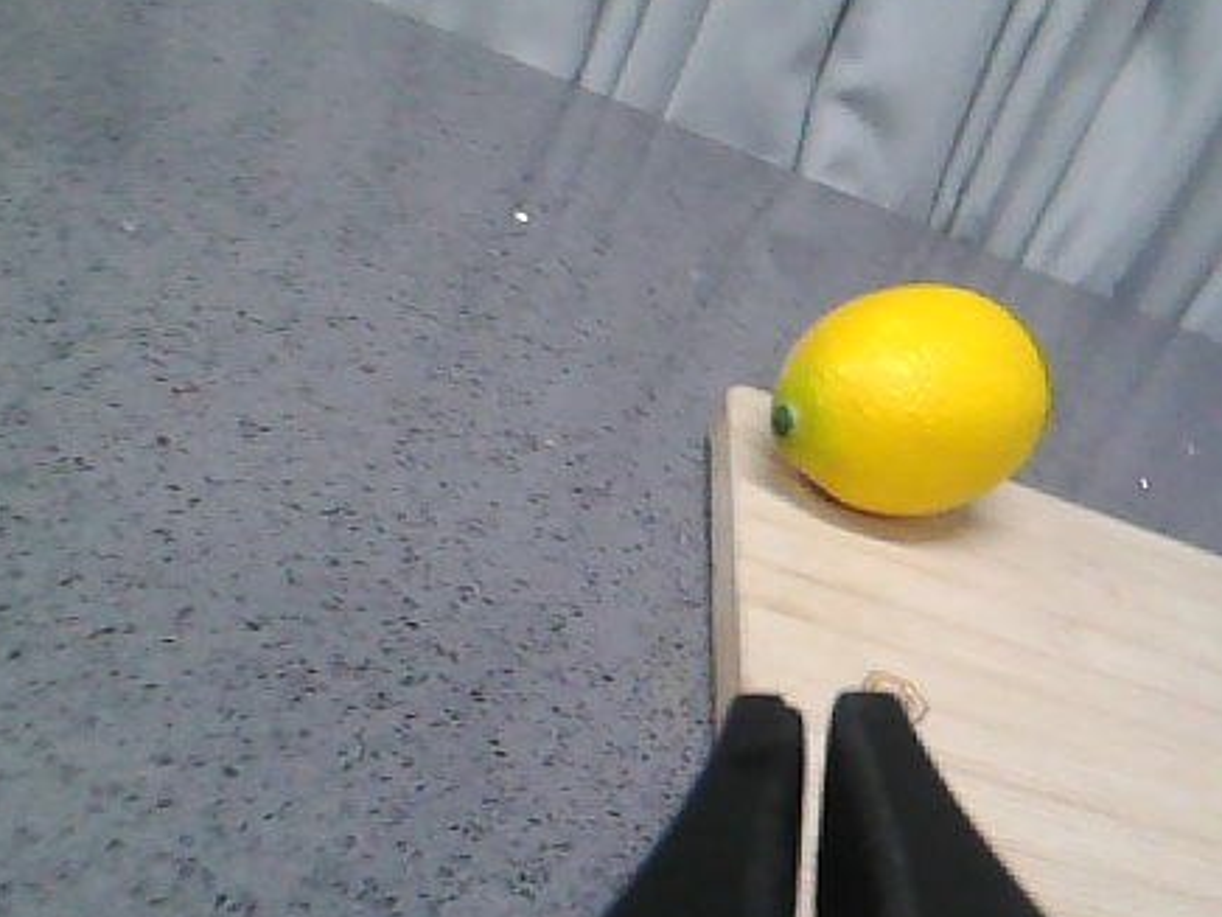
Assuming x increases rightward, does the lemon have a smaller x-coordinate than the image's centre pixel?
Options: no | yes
no

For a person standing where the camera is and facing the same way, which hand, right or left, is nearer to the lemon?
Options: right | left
right

